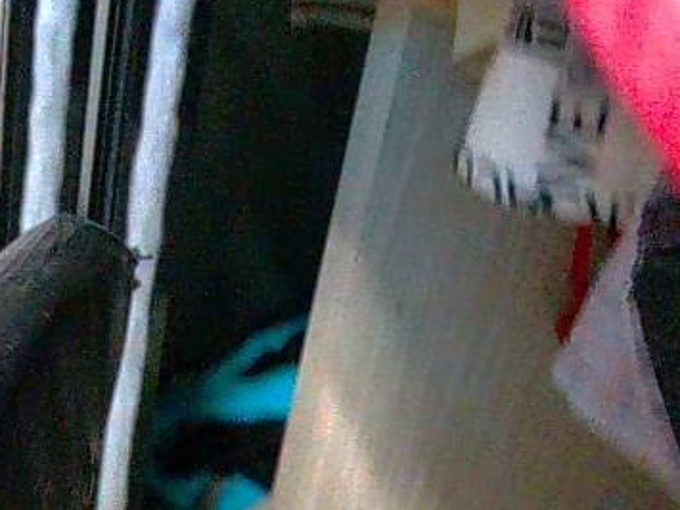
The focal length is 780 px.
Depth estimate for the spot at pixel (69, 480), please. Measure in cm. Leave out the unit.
8.0

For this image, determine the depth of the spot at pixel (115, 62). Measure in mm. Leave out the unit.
256

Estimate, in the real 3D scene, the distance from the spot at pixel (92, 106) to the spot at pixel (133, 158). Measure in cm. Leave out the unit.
2.3

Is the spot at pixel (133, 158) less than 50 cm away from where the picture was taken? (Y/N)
Y

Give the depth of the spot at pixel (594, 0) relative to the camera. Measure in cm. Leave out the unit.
8.1

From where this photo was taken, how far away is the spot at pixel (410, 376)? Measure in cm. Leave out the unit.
41.4

